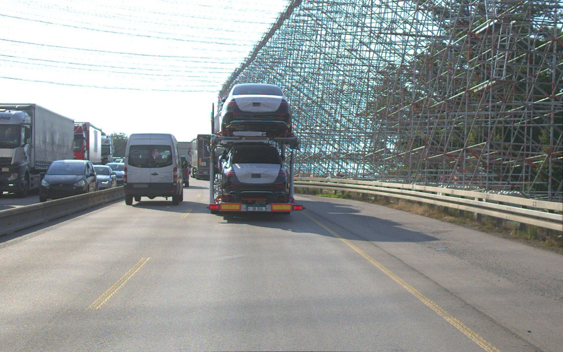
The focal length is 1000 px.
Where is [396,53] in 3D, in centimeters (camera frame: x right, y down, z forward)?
(674, -685, 5824)

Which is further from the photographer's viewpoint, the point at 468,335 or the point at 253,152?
the point at 253,152

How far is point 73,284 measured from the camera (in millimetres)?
12853

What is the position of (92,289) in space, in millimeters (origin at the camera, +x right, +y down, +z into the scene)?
(-2305, 1434, 12369)

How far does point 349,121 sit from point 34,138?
25.4 m

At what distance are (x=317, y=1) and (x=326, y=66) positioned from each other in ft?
33.8

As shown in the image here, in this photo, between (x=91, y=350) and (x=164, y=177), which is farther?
(x=164, y=177)

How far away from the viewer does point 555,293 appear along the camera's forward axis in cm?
1273

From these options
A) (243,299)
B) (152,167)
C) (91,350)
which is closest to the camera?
(91,350)

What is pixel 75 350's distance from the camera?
8.37 meters

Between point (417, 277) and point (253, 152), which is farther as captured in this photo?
point (253, 152)

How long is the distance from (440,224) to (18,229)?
37.8 ft

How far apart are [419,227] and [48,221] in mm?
9386

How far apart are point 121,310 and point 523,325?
4140 millimetres

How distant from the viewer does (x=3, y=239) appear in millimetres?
20002

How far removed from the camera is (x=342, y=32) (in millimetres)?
65884

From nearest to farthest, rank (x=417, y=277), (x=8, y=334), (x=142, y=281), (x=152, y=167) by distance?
(x=8, y=334)
(x=142, y=281)
(x=417, y=277)
(x=152, y=167)

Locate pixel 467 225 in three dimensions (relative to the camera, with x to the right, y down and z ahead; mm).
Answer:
(5062, 1413, 27030)

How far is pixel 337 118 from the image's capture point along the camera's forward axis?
6518 cm

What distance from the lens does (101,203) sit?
1365 inches

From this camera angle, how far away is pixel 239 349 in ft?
28.3

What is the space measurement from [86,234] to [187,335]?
41.5 ft

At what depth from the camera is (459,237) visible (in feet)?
73.7
